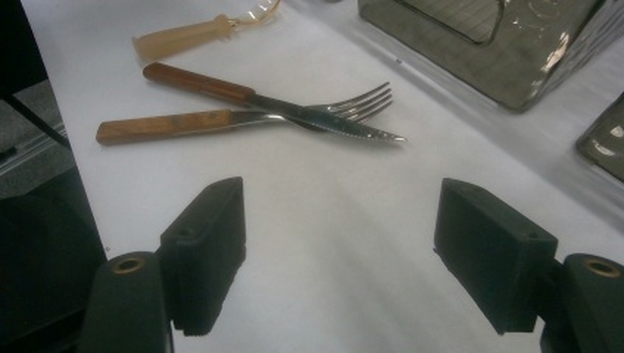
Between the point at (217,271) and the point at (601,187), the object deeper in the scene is the point at (601,187).
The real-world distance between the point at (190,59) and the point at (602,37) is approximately 28 cm.
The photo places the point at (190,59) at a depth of 26 cm.
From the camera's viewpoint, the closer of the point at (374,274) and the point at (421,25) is the point at (374,274).
